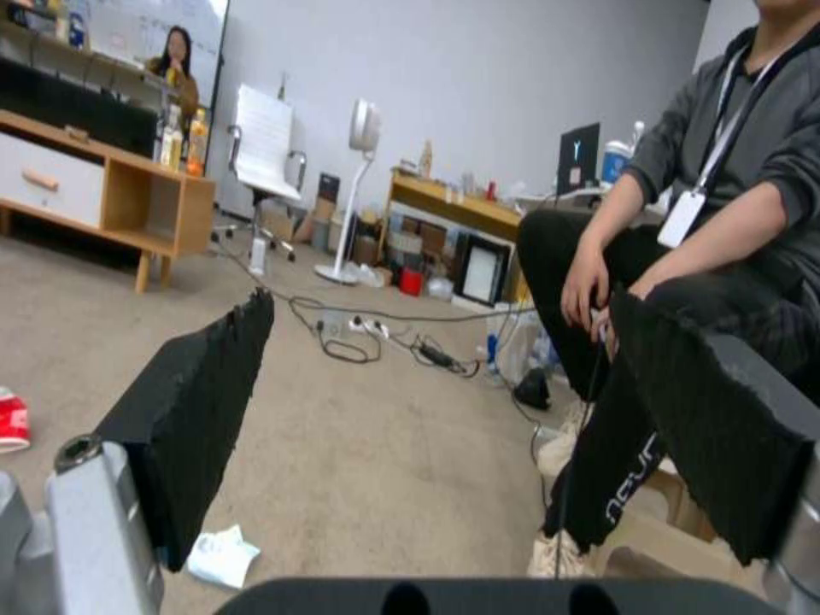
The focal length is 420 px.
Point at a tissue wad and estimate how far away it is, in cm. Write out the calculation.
Pixel: (221, 555)
Edges: (210, 582), (239, 525)
Size in pixels = √((239 − 210)² + (582 − 525)²) = 64 px
Physical size ≈ 10.4 cm
Distance = focal length × physical size / size in pixels = 420 × 10.4 / 64 = 68.2 cm
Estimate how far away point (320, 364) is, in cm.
161.9
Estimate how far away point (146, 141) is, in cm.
183.4
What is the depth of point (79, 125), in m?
1.819
